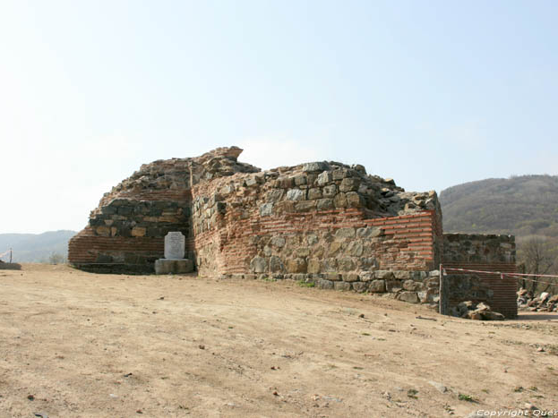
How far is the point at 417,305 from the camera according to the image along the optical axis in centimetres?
827

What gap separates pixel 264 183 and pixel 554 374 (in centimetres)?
735

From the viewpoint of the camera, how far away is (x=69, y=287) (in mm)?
7525

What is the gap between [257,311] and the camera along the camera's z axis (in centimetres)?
622

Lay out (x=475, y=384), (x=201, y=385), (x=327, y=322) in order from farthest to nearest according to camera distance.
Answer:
(x=327, y=322), (x=475, y=384), (x=201, y=385)

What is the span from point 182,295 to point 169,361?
3761 millimetres

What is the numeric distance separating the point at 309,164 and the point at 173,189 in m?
7.05

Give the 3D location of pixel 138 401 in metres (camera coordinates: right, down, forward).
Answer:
(-0.85, 1.16, 2.95)

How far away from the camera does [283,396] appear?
342cm

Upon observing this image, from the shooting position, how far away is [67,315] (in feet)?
15.8

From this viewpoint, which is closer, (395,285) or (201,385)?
(201,385)

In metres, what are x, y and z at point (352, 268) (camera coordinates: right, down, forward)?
(1.38, 1.13, 9.28)

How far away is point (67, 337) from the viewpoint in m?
4.00

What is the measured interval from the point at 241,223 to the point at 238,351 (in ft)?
23.2

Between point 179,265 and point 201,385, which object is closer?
point 201,385

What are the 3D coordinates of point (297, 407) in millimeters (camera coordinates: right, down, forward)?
(124, 1317, 3253)

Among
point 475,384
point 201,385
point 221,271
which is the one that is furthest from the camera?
point 221,271

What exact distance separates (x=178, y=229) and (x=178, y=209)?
0.66m

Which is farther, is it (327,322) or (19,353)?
(327,322)

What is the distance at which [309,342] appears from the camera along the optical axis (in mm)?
4893

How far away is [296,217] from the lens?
1020 cm

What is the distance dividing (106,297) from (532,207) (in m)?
77.0

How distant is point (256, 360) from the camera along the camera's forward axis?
13.5 ft
